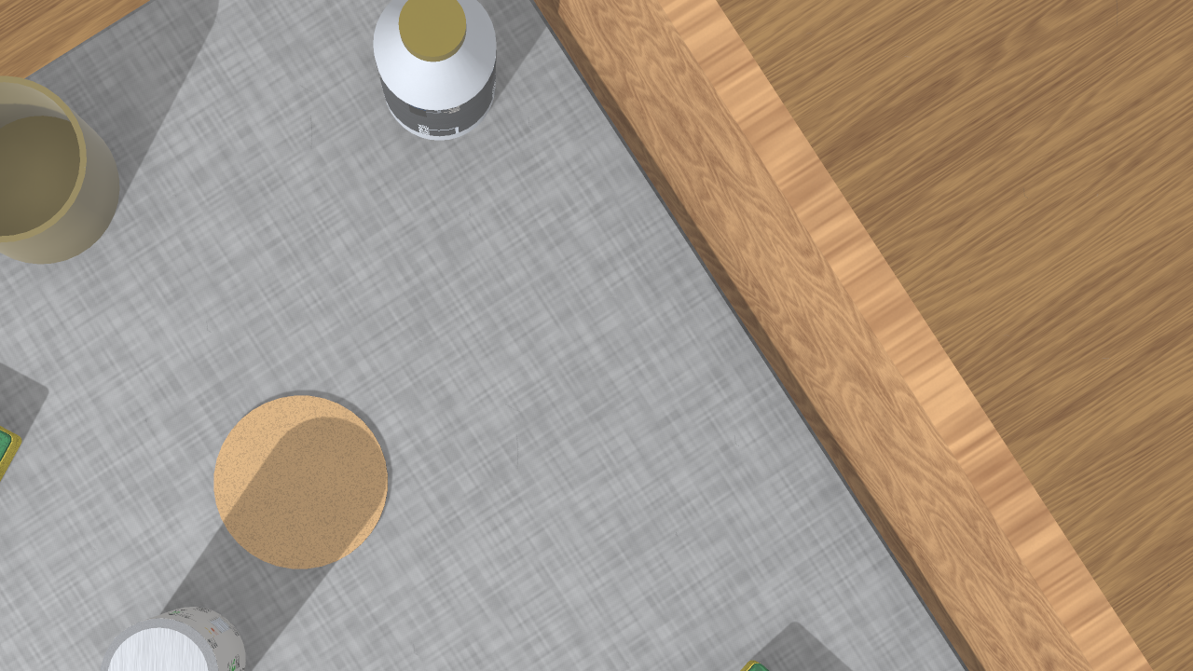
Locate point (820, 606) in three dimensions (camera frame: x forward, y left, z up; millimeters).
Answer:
(1265, -113, -137)

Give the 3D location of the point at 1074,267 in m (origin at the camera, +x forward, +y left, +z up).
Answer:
(1.980, -0.378, 0.053)

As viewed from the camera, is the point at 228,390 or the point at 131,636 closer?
the point at 131,636

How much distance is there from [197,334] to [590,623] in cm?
24.6

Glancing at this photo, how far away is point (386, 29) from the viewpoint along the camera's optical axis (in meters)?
1.147

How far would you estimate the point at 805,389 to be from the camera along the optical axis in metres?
1.272

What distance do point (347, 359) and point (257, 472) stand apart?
0.072 m

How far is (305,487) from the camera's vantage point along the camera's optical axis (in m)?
1.254

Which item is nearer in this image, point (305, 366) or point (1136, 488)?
point (305, 366)

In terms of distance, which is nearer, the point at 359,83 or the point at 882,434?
the point at 882,434

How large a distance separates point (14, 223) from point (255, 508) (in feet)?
0.616

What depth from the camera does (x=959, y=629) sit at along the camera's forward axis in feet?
4.184

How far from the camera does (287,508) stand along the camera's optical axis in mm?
1253

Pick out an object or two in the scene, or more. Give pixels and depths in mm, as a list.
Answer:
- coaster [300,482]: 1254 mm

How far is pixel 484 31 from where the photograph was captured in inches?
45.32

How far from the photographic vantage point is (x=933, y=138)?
1.982 meters

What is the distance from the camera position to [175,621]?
3.680 ft

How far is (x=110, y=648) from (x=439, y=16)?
318mm
